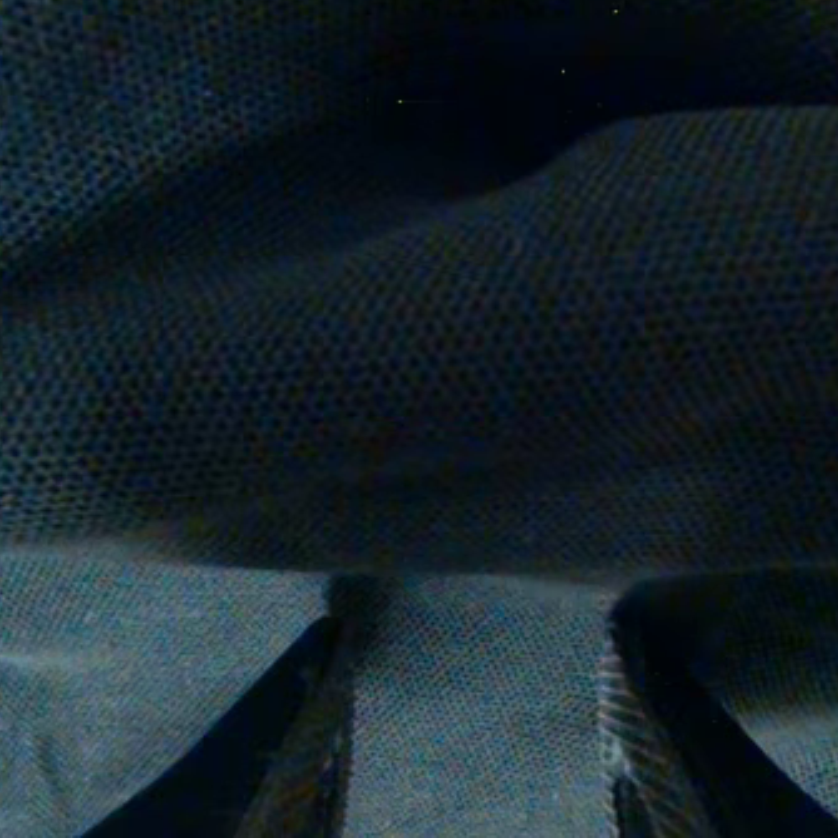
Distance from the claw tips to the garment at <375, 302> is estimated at 2 inches.
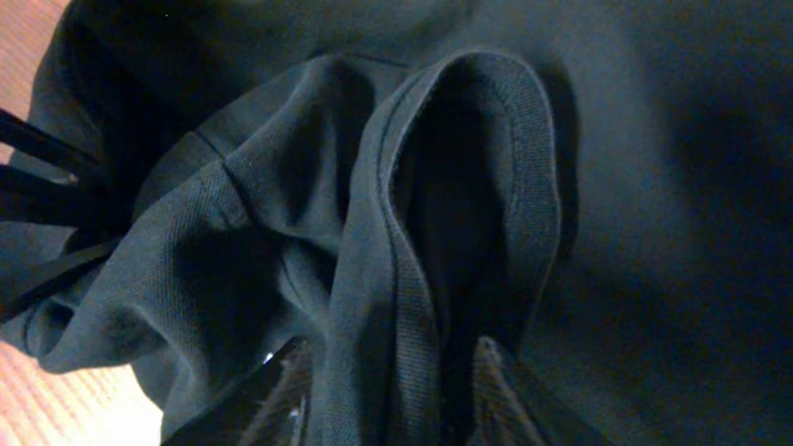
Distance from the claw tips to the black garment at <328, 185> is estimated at 3 inches.
